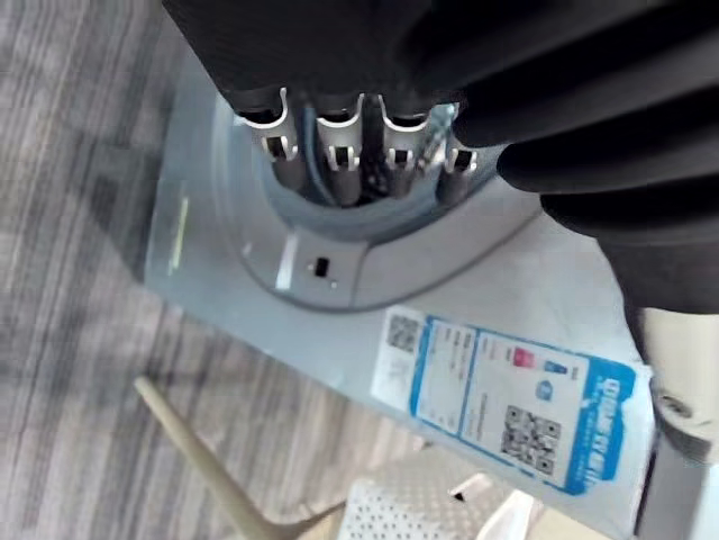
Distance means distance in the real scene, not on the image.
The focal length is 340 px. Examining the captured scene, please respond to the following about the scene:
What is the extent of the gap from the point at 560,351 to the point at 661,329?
0.042m

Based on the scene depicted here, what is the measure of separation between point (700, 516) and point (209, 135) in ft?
1.500

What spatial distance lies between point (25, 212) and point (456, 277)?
0.563m

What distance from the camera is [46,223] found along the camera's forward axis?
45.4 centimetres

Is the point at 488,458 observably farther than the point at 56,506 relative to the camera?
No

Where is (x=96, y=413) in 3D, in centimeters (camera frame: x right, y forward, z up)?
(-42.4, 53.0, -20.6)

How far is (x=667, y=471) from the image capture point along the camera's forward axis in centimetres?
10.5

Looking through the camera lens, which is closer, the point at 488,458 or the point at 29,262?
the point at 488,458

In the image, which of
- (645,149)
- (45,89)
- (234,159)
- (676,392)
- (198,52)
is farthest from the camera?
(45,89)

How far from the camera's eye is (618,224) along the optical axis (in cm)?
5.7

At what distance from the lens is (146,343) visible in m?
0.566

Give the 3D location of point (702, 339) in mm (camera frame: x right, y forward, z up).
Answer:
(84, 85, -15)

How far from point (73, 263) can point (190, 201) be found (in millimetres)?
233

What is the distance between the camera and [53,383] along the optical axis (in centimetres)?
48.8

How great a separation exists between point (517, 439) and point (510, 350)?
0.035 meters

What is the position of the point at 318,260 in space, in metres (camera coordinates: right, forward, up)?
(-0.035, 0.241, 0.014)

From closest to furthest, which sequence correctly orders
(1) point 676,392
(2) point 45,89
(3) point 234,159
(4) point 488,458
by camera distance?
(1) point 676,392, (4) point 488,458, (3) point 234,159, (2) point 45,89

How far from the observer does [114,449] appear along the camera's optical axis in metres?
0.557

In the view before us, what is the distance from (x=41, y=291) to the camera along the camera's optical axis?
46.1cm

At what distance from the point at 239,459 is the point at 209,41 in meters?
0.831

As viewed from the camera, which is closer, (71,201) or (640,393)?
(640,393)

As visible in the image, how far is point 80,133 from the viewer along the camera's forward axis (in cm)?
46.2

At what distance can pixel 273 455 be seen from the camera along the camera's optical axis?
0.804 meters
